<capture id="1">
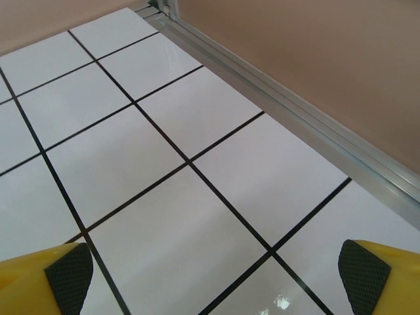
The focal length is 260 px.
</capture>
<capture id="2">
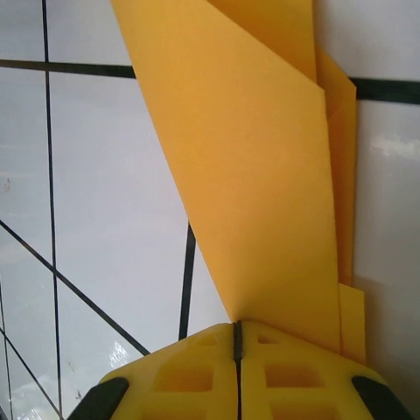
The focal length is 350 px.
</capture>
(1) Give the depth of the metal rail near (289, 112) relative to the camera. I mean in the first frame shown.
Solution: 10.2 inches
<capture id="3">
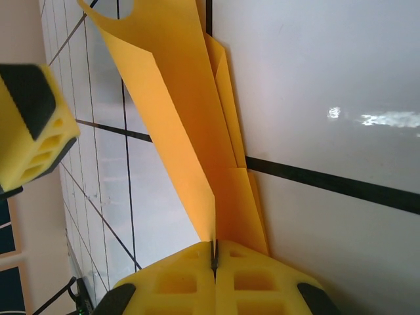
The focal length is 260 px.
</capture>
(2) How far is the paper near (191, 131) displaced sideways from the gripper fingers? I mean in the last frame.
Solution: left by 0.3 inches
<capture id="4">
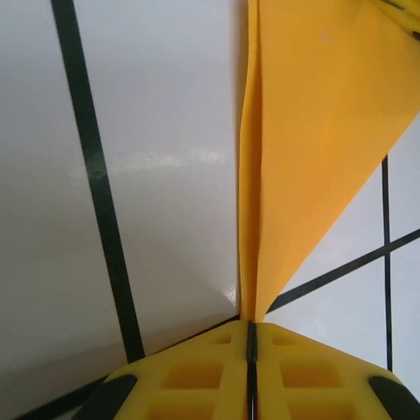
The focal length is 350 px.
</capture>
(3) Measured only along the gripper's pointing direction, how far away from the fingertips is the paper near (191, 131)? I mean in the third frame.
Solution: 0.5 inches
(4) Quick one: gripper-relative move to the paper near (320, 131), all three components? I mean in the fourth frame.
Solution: right by 0.8 inches; up by 1.9 inches; forward by 1.4 inches
